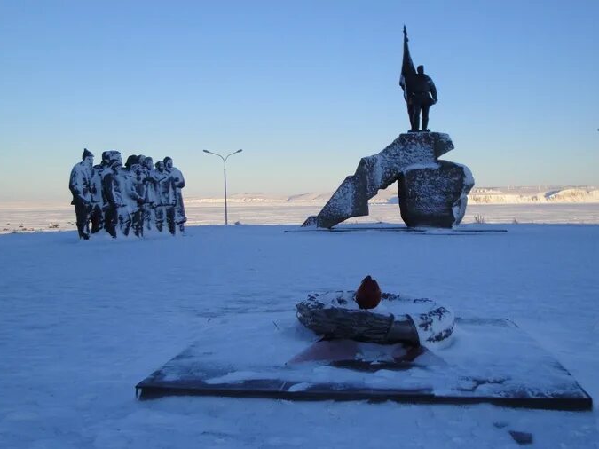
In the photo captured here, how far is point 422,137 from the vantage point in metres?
20.7

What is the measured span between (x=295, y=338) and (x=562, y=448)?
254 cm

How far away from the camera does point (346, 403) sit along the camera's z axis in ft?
12.9

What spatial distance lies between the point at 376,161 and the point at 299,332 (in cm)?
1596

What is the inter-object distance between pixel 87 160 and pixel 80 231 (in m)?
2.41

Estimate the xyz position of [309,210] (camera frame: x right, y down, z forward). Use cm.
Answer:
(118, -165, 7218)

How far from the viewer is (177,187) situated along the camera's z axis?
22.5 metres

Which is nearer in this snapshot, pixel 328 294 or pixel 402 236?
pixel 328 294

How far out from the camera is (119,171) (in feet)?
62.2

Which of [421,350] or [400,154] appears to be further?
[400,154]

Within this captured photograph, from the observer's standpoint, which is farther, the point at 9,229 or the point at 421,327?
the point at 9,229

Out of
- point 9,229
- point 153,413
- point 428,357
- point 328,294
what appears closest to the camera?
point 153,413

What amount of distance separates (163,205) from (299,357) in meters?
18.4

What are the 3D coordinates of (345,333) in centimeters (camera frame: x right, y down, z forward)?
(37, 87, 483)

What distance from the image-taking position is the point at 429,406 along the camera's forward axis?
3.83 metres

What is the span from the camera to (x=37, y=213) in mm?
74597

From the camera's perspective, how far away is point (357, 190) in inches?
827

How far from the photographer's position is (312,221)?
24372 millimetres

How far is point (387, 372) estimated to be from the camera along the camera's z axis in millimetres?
4386

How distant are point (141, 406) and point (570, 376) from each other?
2.97 meters

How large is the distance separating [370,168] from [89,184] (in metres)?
9.27

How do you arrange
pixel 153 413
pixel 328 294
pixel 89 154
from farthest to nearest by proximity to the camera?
pixel 89 154 > pixel 328 294 > pixel 153 413

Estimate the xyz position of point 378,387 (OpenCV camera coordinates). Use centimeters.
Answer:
(53, 109, 404)
